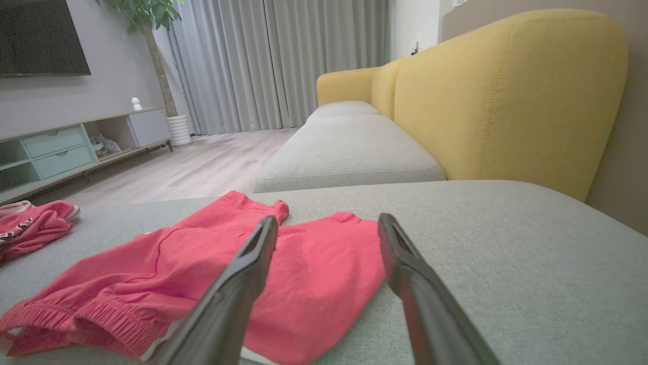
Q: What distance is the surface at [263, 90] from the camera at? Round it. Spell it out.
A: twelve feet
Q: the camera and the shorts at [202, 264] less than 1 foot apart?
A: yes
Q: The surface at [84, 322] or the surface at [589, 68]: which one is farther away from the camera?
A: the surface at [589, 68]
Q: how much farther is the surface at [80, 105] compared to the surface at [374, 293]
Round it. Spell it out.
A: six feet
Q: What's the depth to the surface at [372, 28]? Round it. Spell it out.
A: ten feet
